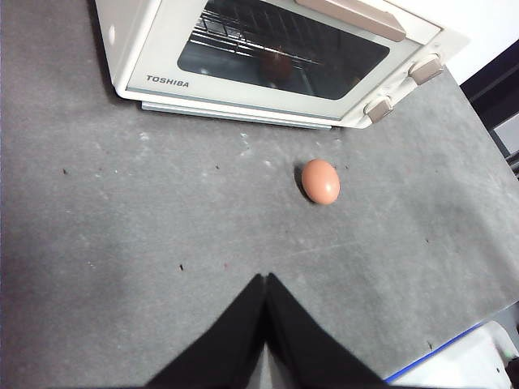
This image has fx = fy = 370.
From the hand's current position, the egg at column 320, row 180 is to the right.
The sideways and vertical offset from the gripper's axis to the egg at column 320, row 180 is 6.5 cm to the right and 6.6 cm down.
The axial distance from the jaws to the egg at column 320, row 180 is 31.2 cm.
